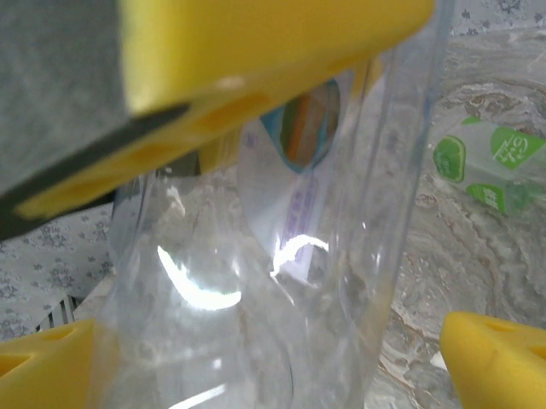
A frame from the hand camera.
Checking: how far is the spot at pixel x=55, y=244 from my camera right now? That's 0.601 m.
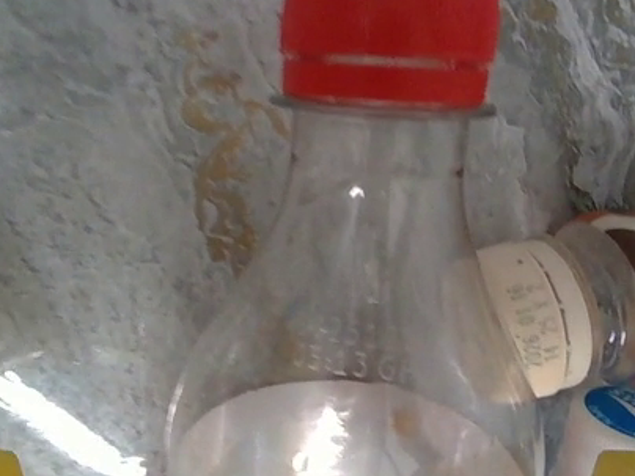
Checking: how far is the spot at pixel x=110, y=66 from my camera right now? That's 0.107 m.
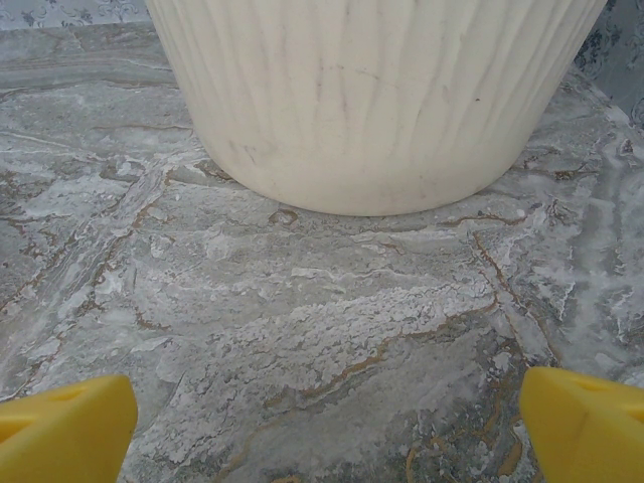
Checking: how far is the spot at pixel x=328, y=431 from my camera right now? That's 0.139 m.
